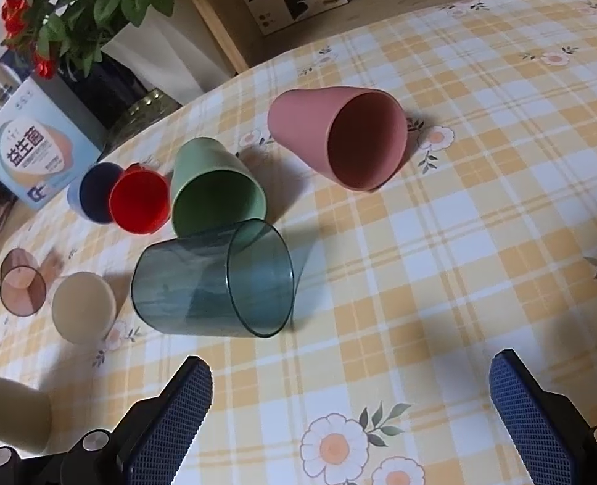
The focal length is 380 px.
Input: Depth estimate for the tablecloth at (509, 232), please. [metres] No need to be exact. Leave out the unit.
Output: 0.20
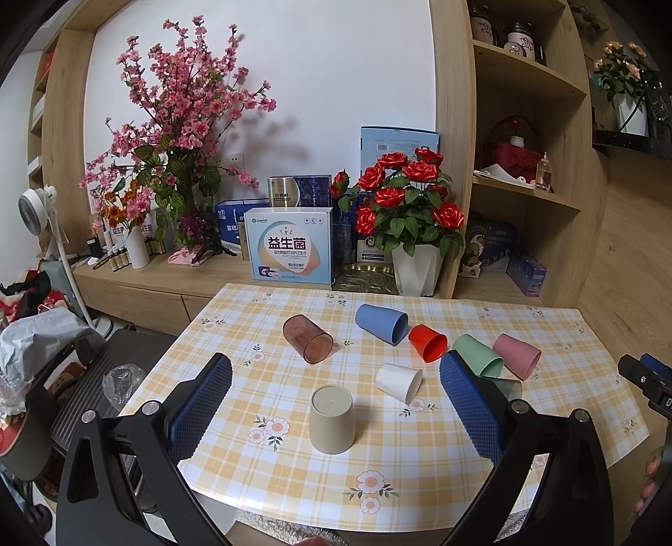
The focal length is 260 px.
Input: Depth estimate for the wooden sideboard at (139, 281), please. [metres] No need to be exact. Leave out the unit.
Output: 0.87
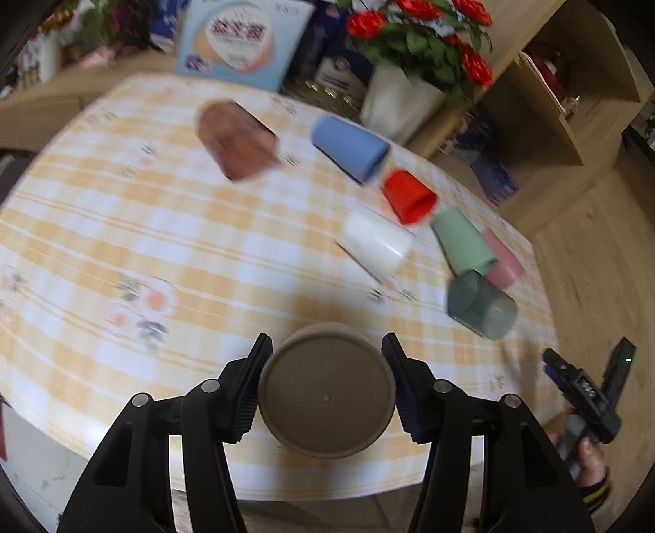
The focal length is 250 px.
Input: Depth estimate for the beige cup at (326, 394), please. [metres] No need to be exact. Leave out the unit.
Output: 0.08
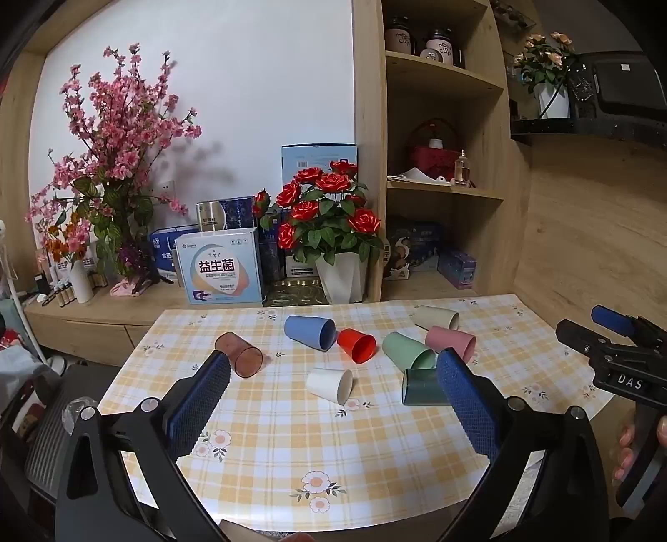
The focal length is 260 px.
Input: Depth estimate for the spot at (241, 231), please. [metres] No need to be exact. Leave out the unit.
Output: 0.75
